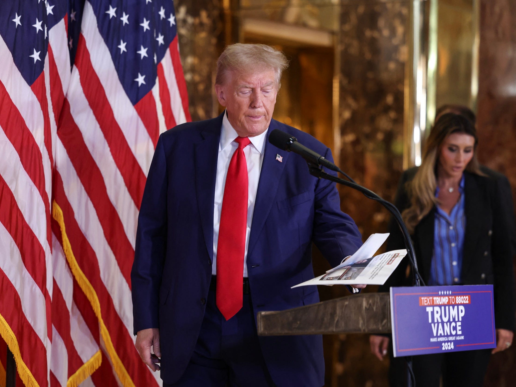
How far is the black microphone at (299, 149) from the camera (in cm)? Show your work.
Edge pixels: (268, 137), (339, 169)
True size parallel to the image plane ≈ 20.4 cm
Size in pixels = √((339 - 268)² + (169 - 137)²) = 78 px
Focal length ≈ 3080 px
Depth = focal length · true size / size in pixels = 3080 · 20.4 / 78 = 805.5 cm
